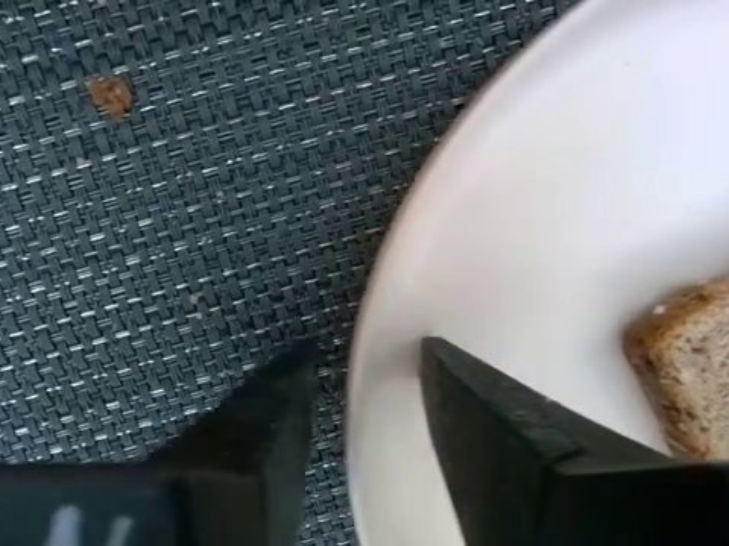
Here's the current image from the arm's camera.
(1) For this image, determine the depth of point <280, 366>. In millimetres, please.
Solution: 87 millimetres.
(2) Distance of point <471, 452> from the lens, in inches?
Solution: Roughly 3.1 inches from the viewpoint.
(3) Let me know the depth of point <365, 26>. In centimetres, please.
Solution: 10.1 centimetres, roughly.
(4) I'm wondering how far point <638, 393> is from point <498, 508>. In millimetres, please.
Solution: 73 millimetres
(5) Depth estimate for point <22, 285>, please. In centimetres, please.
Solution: Roughly 9.7 centimetres from the viewpoint.
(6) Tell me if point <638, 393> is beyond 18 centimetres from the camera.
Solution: No
